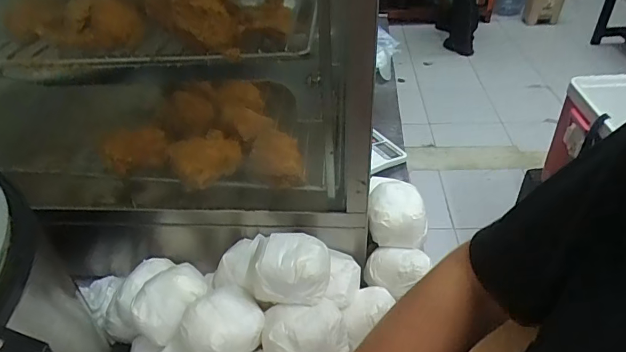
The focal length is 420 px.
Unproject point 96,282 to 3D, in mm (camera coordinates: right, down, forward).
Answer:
(-307, 152, 601)

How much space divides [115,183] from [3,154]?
321 millimetres

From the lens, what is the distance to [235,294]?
465 mm

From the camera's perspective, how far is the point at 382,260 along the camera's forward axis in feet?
1.73

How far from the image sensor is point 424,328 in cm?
33.6

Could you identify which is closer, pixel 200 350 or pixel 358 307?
pixel 200 350

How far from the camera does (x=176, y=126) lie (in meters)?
0.58

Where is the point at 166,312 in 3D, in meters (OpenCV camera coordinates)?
(-0.161, 0.150, 0.466)

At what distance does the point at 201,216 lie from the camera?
0.53 metres

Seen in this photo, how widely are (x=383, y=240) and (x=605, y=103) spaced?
2.912 ft

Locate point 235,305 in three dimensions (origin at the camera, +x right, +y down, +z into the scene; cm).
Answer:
(-8.2, 13.7, 44.6)

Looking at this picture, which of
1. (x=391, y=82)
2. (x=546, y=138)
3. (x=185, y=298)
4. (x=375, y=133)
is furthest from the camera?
(x=546, y=138)

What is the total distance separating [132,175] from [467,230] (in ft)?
5.22

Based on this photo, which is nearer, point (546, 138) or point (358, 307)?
point (358, 307)

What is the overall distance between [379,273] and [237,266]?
17.4 centimetres

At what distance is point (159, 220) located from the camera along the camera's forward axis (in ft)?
1.77

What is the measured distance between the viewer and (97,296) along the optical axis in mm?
587

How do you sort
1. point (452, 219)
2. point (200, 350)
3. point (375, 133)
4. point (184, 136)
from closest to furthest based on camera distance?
point (200, 350), point (184, 136), point (375, 133), point (452, 219)

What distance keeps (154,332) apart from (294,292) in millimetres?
166

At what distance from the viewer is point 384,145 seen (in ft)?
2.87

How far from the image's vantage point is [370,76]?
1.645ft

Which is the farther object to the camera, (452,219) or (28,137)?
(452,219)

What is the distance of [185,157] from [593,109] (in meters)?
1.05
